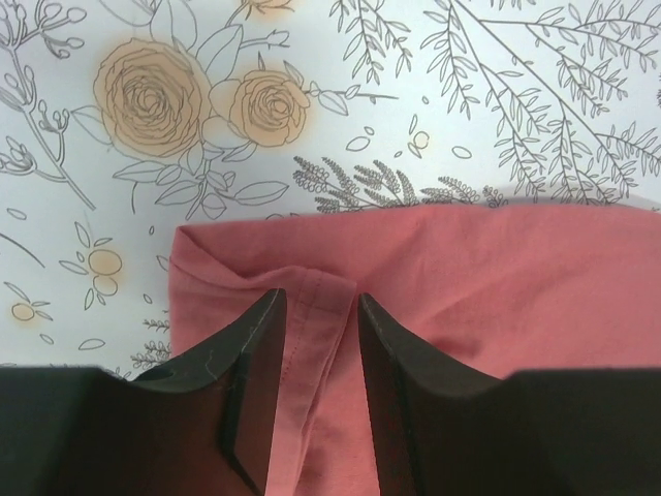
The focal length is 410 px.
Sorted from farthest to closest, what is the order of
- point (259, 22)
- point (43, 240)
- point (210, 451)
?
1. point (43, 240)
2. point (259, 22)
3. point (210, 451)

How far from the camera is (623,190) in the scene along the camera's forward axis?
0.160 m

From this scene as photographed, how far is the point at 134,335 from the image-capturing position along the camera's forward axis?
17.0 centimetres

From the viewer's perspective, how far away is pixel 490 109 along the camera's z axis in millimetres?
147

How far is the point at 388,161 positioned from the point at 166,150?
0.268 ft

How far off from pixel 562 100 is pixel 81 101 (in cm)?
17.3

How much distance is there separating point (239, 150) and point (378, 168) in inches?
2.05

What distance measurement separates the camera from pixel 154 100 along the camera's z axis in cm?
14.1

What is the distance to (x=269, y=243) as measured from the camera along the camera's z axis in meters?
0.157

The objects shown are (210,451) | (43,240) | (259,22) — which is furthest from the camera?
(43,240)

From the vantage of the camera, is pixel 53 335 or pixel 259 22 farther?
pixel 53 335

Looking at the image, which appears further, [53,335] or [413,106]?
[53,335]

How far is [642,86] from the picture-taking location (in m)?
0.148

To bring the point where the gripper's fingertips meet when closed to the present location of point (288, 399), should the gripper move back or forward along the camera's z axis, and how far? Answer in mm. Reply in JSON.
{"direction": "forward", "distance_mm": 20}

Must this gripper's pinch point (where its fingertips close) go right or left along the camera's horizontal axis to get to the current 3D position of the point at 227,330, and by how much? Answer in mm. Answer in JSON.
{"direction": "left", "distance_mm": 23}

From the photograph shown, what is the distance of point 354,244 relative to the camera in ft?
0.519

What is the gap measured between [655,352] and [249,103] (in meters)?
0.209

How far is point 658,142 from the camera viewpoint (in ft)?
0.507

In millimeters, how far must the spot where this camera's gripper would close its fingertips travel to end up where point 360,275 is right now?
23

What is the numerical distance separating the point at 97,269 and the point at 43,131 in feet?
0.175

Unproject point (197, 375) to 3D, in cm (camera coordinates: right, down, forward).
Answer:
(-2.3, 2.3, 7.3)

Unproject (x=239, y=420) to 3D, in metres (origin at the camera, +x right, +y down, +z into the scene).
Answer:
(-0.016, 0.033, 0.079)

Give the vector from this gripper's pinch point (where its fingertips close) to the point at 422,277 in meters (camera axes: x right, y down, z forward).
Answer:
(0.041, -0.008, 0.012)

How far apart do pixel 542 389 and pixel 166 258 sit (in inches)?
5.91

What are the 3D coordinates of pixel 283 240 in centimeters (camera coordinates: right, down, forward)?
(-1.5, -0.4, 15.7)

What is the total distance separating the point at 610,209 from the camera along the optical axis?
0.158m
